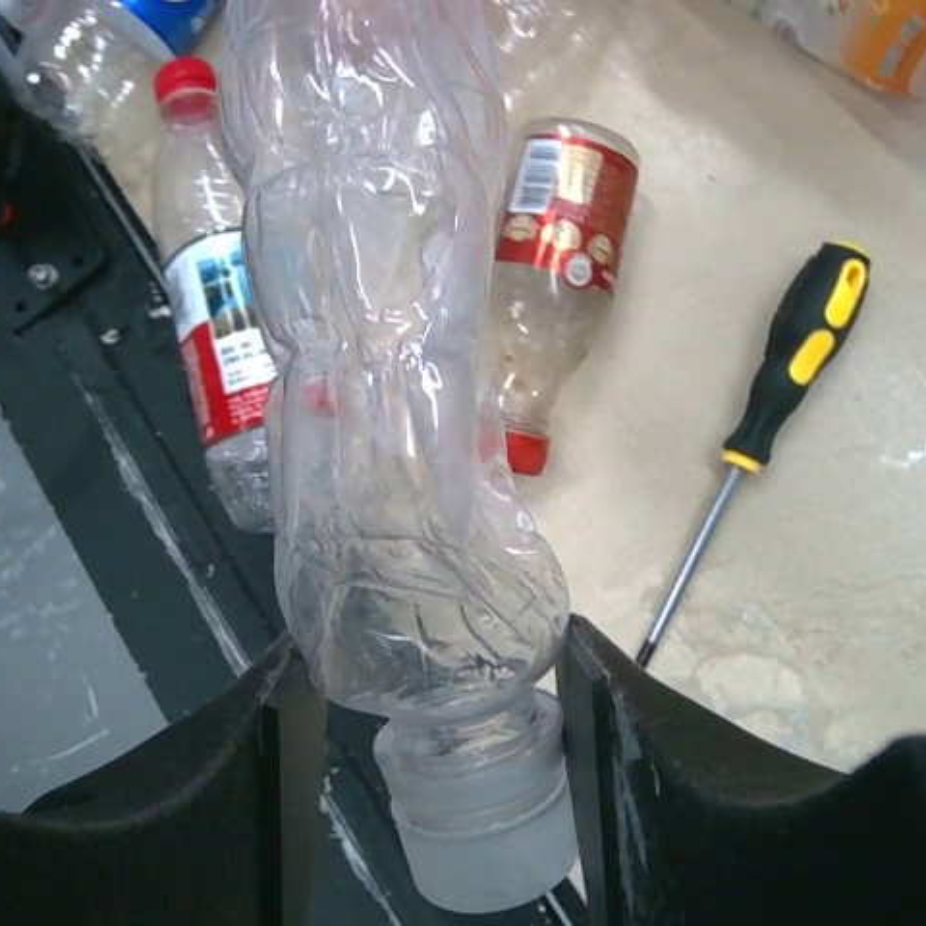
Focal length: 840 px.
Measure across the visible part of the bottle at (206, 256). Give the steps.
Physical size ≈ 22.8 cm
Opposite edges: (171, 63), (257, 532)
Apparent size = √((257 − 171)² + (532 − 63)²) = 477 px
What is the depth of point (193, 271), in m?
0.367
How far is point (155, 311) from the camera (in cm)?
43.7
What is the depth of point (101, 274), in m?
0.448
